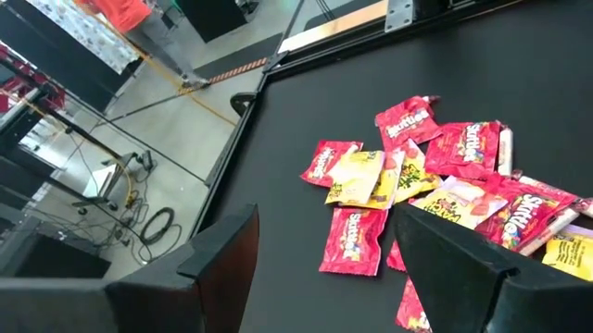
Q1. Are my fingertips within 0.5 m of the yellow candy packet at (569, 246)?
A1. yep

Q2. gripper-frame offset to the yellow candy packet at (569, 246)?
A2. right: 0.212 m, down: 0.087 m, forward: 0.112 m

